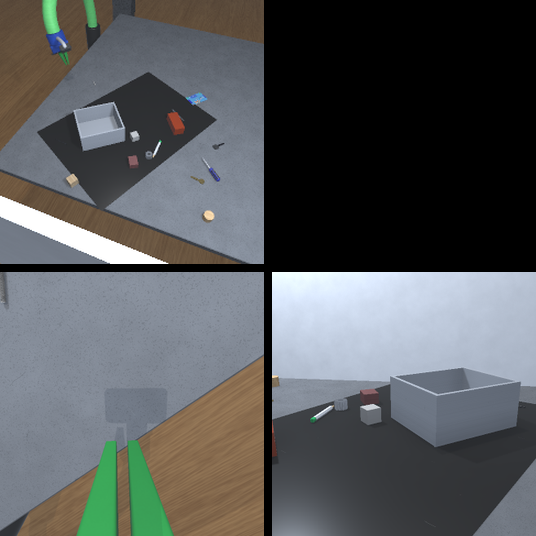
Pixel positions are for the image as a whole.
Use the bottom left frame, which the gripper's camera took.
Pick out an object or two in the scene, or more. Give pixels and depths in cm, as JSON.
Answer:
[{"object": "bolt", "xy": [2, 287], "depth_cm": 20.7}]

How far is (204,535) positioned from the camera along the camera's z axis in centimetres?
144.2

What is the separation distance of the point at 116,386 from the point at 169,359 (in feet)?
0.146

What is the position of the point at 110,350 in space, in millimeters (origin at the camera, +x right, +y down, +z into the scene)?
(-16, -39, 223)

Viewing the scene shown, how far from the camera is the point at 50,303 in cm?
21.3

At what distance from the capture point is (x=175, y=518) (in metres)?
1.416

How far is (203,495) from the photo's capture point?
1345 mm

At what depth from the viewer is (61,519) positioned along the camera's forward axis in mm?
1487

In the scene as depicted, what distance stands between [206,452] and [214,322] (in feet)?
3.609

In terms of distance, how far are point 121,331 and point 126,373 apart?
0.032m

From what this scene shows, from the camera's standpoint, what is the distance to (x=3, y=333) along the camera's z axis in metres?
0.225

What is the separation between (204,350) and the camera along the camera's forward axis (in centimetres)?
21.8

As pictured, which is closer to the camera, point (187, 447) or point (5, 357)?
point (5, 357)

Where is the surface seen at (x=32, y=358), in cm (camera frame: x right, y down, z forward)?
(-7.6, -3.4, 23.1)

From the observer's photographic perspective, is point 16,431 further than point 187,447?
No

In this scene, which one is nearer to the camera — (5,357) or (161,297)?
(161,297)

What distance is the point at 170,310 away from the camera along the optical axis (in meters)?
0.208

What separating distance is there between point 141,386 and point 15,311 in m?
0.105
